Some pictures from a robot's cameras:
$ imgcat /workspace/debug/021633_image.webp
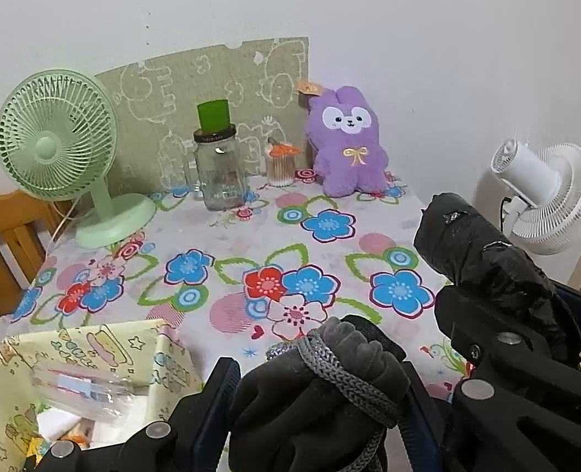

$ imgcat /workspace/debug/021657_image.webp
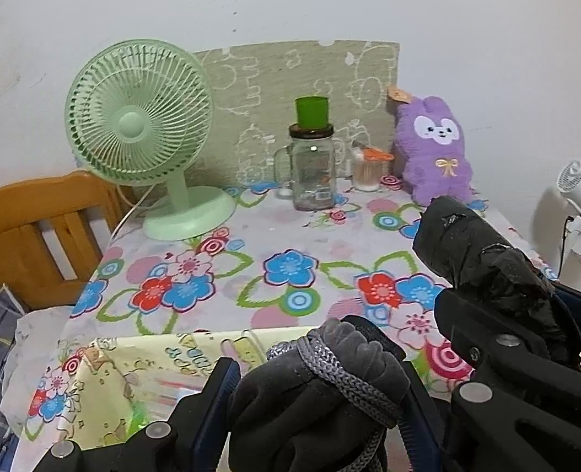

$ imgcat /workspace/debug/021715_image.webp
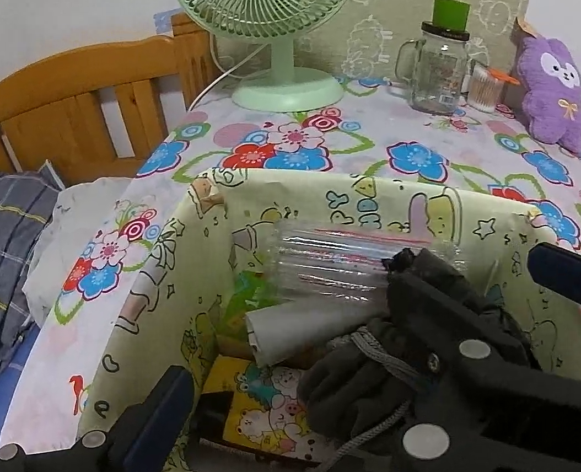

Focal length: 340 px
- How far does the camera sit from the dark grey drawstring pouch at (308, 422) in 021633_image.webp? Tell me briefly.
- Roughly 81 millimeters from the viewpoint.
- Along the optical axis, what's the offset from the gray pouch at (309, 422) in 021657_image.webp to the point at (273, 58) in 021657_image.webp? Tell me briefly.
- Depth difference is 489 millimeters.
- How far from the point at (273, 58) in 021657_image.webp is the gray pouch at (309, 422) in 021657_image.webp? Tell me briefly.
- Estimated: 623 millimeters.
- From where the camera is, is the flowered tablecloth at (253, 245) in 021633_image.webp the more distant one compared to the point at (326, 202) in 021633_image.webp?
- No.
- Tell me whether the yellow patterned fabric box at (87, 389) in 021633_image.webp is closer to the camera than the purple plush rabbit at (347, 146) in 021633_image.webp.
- Yes.
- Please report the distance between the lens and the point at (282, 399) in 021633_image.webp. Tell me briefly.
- It's about 86 millimeters away.
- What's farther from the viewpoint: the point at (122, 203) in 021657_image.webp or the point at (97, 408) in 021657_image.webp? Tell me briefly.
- The point at (122, 203) in 021657_image.webp is further away.
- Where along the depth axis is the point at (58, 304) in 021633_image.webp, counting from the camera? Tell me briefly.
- Its depth is about 425 millimeters.
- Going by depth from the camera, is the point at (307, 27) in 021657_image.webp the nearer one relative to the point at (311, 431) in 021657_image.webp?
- No.
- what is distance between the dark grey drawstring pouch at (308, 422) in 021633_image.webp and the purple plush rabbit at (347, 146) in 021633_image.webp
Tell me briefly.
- ~549 millimeters
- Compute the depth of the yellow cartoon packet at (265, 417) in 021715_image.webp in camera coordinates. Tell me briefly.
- I'd say 148 millimeters.
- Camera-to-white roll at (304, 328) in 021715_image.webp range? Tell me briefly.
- 162 millimeters or so.
